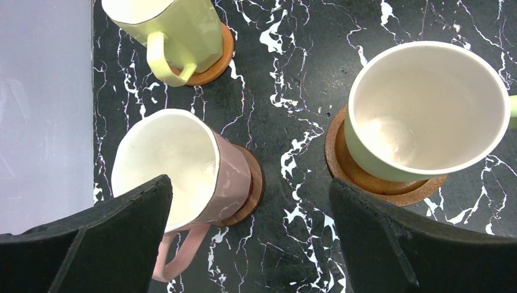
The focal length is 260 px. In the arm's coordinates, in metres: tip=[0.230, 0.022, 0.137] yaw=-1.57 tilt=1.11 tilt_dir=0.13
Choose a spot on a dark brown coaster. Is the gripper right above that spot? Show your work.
Dark brown coaster: at (403, 193)
Spot straight below the gripper: (281, 192)
Offset right in the picture: about 0.110 m
Offset up in the picture: about -0.003 m
Picture right, in the arm's axes = (cos(yaw), sin(yaw)) = (cos(-1.57), sin(-1.57)) = (0.001, -1.000)
Picture up, in the arm's axes = (-sin(yaw), cos(yaw)) = (1.000, 0.001)
Move = offset right * picture right + offset up * picture up = 0.110 * (0.001, -1.000) + (-0.003) * (1.000, 0.001) = (-0.003, -0.110) m
Target = tip + move = (0.230, 0.022) + (-0.003, -0.110) = (0.227, -0.088) m
Length of the move = sqrt((-0.003)^2 + (-0.110)^2) = 0.110 m
Lined up (within 0.02 m)? 0.110 >= 0.02, so no
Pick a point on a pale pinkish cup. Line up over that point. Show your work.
Pale pinkish cup: at (171, 146)
Spot straight below the gripper: (281, 192)
Offset right in the picture: about -0.073 m
Offset up in the picture: about 0.031 m
Picture right, in the arm's axes = (cos(yaw), sin(yaw)) = (cos(-1.57), sin(-1.57)) = (0.001, -1.000)
Picture up, in the arm's axes = (-sin(yaw), cos(yaw)) = (1.000, 0.001)
Move = offset right * picture right + offset up * picture up = -0.073 * (0.001, -1.000) + 0.031 * (1.000, 0.001) = (0.031, 0.073) m
Target = tip + move = (0.230, 0.022) + (0.031, 0.073) = (0.261, 0.095) m
Length of the move = sqrt(0.031^2 + 0.073^2) = 0.079 m
Lined up already (within 0.02 m)? 0.079 >= 0.02, so no
